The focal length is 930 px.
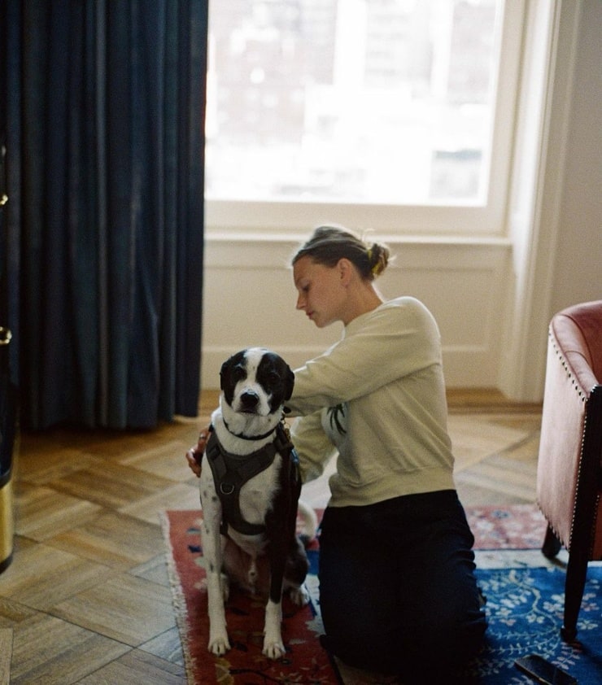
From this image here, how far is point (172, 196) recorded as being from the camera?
318 cm

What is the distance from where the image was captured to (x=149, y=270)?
322cm

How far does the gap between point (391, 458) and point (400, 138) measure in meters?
2.14

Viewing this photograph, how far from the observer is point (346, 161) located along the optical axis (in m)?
3.82

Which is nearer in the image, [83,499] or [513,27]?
[83,499]

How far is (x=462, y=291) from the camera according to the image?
390 cm

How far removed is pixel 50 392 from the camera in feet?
10.5

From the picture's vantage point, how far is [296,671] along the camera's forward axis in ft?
6.21

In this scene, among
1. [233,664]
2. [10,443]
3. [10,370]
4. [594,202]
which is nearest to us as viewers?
[233,664]

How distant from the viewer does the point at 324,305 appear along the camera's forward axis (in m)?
2.03

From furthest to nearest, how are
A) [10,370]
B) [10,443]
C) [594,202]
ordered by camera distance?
[594,202], [10,370], [10,443]

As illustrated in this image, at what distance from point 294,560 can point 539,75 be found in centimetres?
232

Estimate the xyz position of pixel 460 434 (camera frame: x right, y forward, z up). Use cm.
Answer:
(59, 346, -34)

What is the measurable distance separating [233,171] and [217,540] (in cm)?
211

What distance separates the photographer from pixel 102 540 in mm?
2482

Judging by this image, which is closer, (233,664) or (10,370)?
(233,664)

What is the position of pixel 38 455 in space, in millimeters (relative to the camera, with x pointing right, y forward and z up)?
(-868, 3078, -373)

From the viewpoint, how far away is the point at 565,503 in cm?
213

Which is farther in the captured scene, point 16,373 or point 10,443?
point 16,373

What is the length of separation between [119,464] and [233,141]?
143 centimetres

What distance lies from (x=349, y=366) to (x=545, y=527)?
1051mm

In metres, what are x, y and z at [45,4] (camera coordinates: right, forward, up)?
(-0.81, 2.95, 1.07)

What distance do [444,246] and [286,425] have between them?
1.90m
